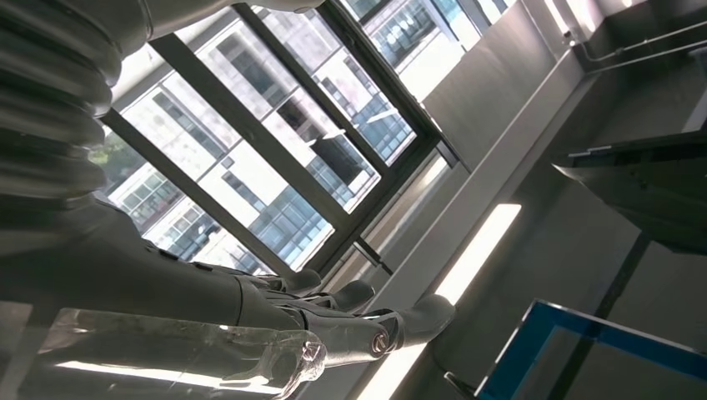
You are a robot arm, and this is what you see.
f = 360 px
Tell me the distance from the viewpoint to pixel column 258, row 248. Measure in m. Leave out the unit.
2.993
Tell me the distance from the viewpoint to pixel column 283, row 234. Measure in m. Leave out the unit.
3.089
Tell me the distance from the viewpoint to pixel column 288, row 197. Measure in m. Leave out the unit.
3.088
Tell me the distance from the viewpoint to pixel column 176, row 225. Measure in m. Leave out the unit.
2.806
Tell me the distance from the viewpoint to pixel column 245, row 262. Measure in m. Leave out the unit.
3.003
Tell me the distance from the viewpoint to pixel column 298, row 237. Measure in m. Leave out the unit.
3.141
